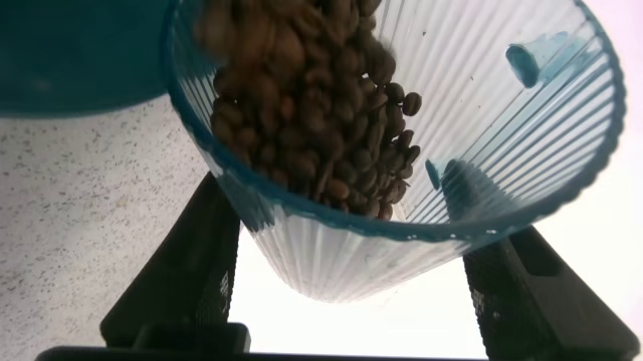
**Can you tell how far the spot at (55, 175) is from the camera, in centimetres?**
20.1 centimetres

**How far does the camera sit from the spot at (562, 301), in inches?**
2.9 inches

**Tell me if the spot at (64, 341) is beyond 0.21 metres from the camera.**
Yes

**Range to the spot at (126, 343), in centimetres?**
6.3 centimetres

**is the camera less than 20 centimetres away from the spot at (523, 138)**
Yes

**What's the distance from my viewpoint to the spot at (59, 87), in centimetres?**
9.1 centimetres

